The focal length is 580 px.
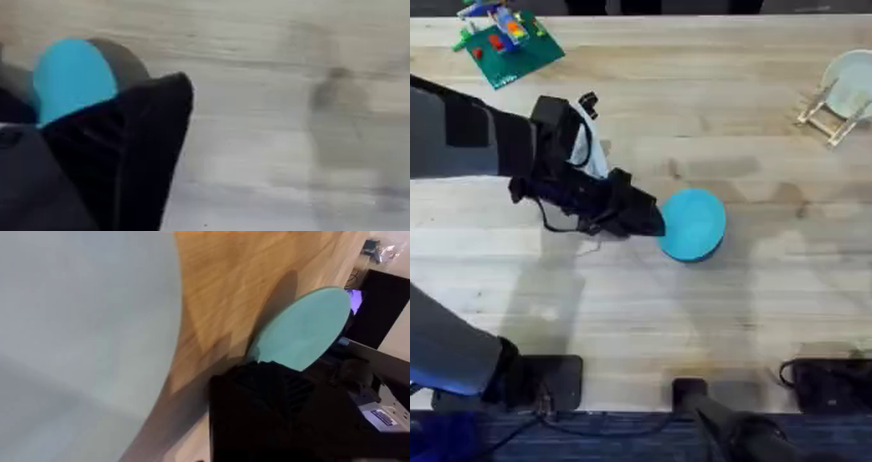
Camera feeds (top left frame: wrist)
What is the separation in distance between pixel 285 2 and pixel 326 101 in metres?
0.086

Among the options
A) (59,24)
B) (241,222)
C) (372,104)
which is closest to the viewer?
(372,104)

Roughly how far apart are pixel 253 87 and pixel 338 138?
7.8 cm

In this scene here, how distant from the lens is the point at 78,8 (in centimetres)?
50.1

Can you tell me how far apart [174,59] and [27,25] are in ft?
0.425

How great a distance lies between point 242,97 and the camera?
18.37 inches

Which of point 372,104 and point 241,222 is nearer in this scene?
point 372,104

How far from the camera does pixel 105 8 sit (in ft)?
1.623

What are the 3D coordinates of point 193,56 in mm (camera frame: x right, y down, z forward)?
(-8, -48, 476)

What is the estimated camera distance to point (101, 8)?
1.626 feet

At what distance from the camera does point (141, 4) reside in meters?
0.486

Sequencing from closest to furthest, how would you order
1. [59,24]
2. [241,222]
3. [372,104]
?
[372,104]
[241,222]
[59,24]

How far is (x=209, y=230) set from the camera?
0.481 meters

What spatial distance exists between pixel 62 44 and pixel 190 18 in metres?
0.106

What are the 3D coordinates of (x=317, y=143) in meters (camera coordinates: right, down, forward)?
(0.088, 0.022, 0.452)

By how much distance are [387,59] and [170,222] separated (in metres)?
0.216

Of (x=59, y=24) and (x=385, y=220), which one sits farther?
(x=59, y=24)

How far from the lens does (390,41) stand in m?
0.431

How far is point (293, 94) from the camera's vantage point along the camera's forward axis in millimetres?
455

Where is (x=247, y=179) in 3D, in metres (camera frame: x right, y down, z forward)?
(0.035, 0.050, 0.469)

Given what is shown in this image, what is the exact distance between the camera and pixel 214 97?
47.3 cm

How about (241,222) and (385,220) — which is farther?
(241,222)
